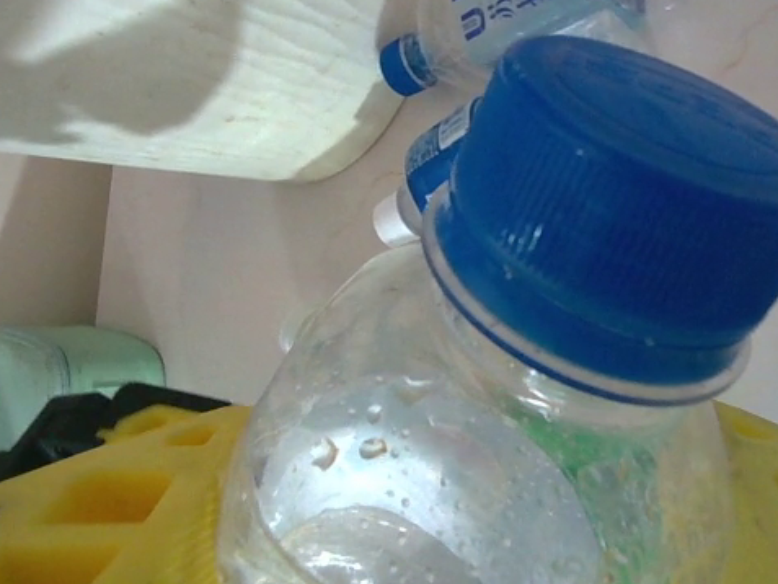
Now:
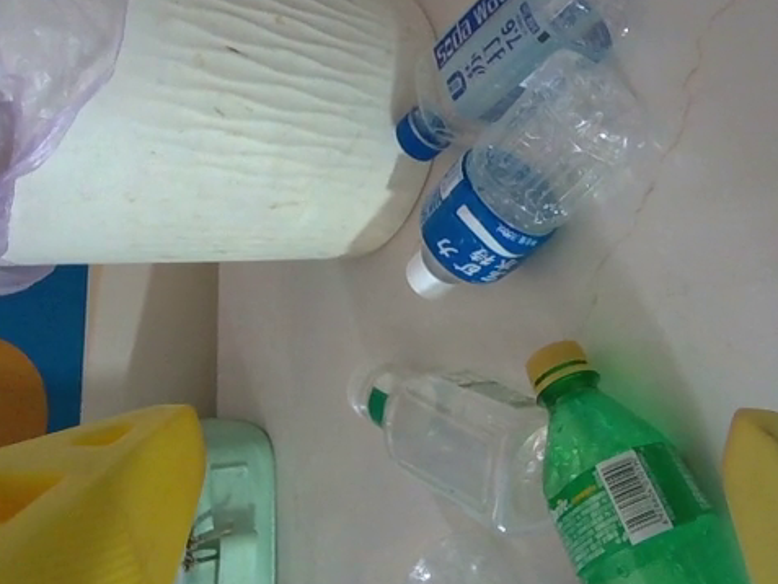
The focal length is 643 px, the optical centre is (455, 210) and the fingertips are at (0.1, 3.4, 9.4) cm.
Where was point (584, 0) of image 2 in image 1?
out of view
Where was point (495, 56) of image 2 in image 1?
[528, 1]
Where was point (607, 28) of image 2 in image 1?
out of view
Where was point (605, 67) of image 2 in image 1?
[638, 37]
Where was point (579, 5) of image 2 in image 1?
out of view
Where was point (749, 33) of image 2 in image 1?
out of view
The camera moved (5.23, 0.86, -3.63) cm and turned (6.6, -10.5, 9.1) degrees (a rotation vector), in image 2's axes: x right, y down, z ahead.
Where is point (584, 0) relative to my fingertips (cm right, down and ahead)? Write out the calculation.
In image 1: out of view, so can't triangulate
Depth by eye ≈ 29.8 cm
Right of the camera = (x - centre x) * depth / focal length = (584 - 455) * 29.8 / 643 = 6.0 cm
Down from the camera = (y - centre y) * depth / focal length = (0 - 210) * 29.8 / 643 = -9.7 cm
From the fingertips = (right, down, depth) - fingertips = (6.0, -9.7, 29.8) - (0.1, 3.4, 9.4) = (5.9, -13.1, 20.4) cm
Would the fingertips close on that exact spot? no
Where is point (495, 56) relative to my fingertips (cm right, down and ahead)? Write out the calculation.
In image 1: (528, 1)
Lens distortion: small
With the camera's turn undone = (528, 1) rotated by (-6.6, 10.5, -9.1) degrees = (618, 56)
Shift in x = 618 - 495 = 123 px
Pixels from centre = 618 - 455 = 163 px
Depth = (focal length * move right - pixels from centre * move ahead) / shift = (643 * 5.23 - 163 * (-3.63)) / 123 = (3362.89 - (-591.69)) / 123 = 3954.58 / 123 = 32.2 cm
Right of the camera = (x - centre x) * depth / focal length = (495 - 455) * 32.2 / 643 = 2.0 cm
Down from the camera = (y - centre y) * depth / focal length = (56 - 210) * 32.2 / 643 = -7.7 cm
From the fingertips = (right, down, depth) - fingertips = (2.0, -7.7, 32.2) - (0.1, 3.4, 9.4) = (1.9, -11.1, 22.8) cm
Would the fingertips close on that exact spot? no
